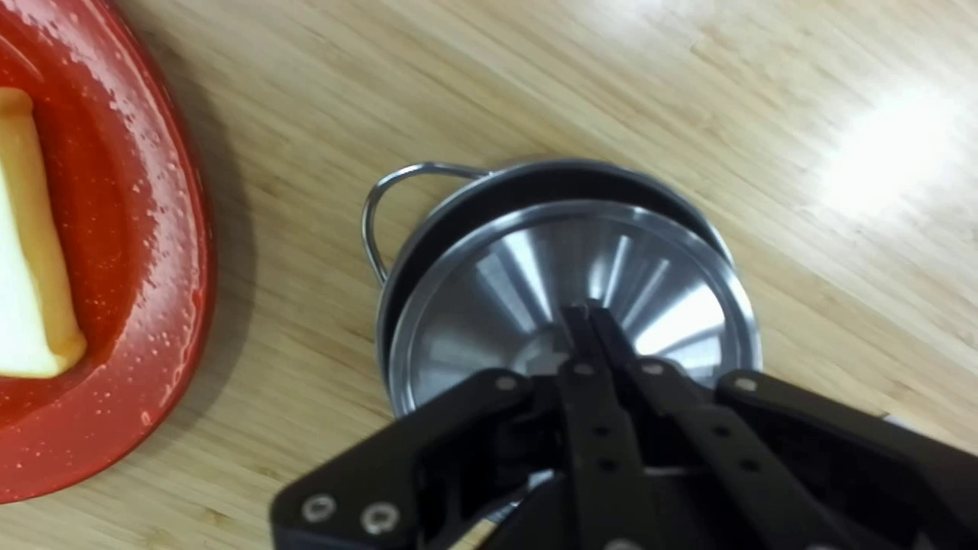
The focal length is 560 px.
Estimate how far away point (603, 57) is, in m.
0.201
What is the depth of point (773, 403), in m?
0.113
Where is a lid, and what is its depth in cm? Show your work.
Pixel: (565, 253)
Edge pixels: (401, 315), (739, 283)
Span in pixels = sqrt((739 - 401)**2 + (315 - 283)**2) = 340 px
True span ~ 10.6 cm
Distance = focal length * true span / span in pixels = 560 * 10.6 / 340 = 17.5 cm
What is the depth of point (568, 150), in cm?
21.3
